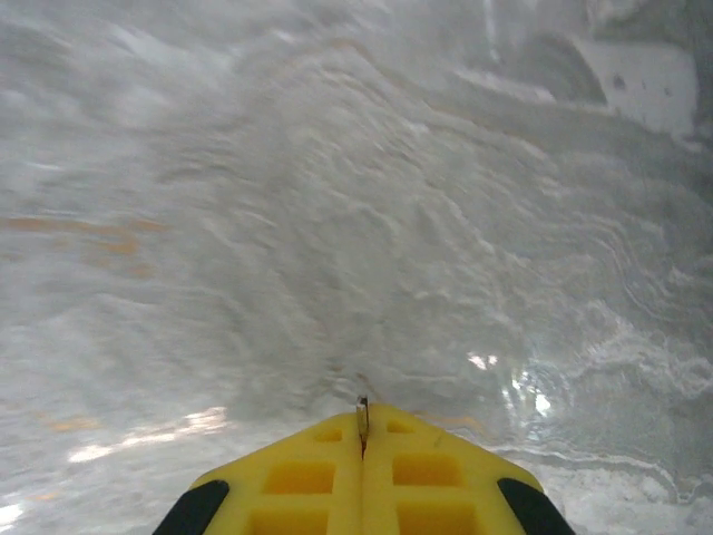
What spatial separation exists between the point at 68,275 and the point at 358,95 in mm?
82

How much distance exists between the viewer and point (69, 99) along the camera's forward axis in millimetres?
98

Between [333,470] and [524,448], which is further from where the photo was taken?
[524,448]

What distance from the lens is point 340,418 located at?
3.40 inches

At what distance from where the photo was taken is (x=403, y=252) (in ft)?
0.36

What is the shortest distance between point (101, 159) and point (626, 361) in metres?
0.14

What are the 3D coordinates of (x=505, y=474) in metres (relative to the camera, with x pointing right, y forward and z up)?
(0.022, 0.065, -0.031)

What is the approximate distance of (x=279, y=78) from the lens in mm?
101

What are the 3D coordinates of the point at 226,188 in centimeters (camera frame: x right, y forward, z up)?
(-3.1, 10.4, 1.9)

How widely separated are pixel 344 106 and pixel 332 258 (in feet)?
0.12

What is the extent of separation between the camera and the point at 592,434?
122mm

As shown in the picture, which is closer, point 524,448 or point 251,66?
point 251,66

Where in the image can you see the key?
(362, 406)

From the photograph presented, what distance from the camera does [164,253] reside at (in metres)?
0.10

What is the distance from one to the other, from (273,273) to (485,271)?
5.4 cm

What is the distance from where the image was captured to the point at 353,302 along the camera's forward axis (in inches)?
4.36

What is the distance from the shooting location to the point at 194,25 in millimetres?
97
